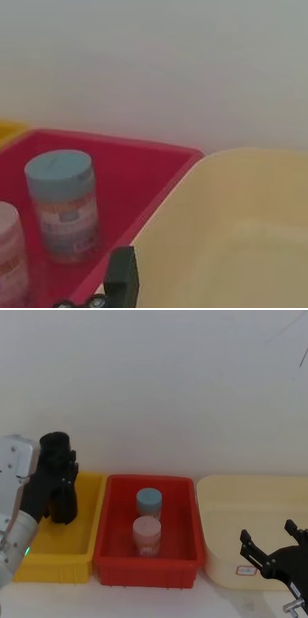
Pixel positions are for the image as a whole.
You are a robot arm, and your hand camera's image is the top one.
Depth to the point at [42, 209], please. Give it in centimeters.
Seen from the camera, the point at [42, 209] lies at a depth of 36.5 centimeters.
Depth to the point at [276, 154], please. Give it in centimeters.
Seen from the camera, the point at [276, 154] lies at a depth of 38.7 centimeters.
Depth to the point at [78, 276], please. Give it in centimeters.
Seen from the camera, the point at [78, 276] lies at a depth of 37.4 centimeters.
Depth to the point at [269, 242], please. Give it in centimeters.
Seen from the camera, the point at [269, 242] lies at a depth of 39.5 centimeters.
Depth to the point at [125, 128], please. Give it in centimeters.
Seen from the camera, the point at [125, 128] lies at a depth of 49.2 centimeters.
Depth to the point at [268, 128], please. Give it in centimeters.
Seen from the camera, the point at [268, 128] lies at a depth of 42.3 centimeters.
